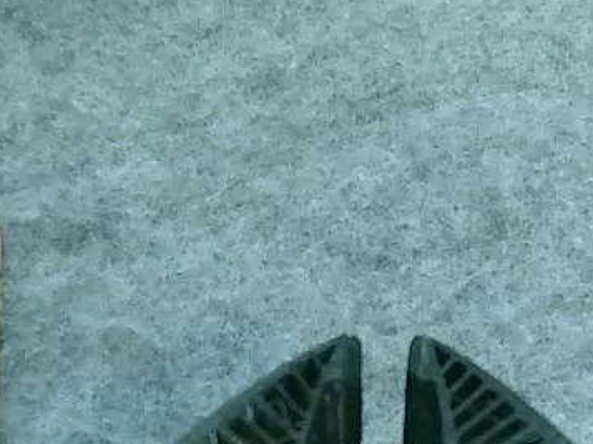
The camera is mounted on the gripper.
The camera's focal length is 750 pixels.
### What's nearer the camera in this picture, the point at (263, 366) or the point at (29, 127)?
The point at (263, 366)

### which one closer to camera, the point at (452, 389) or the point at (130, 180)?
The point at (452, 389)

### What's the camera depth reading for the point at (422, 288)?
17.4 cm

